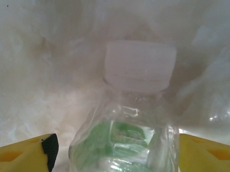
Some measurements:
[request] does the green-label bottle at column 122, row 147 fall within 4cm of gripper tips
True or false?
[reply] true
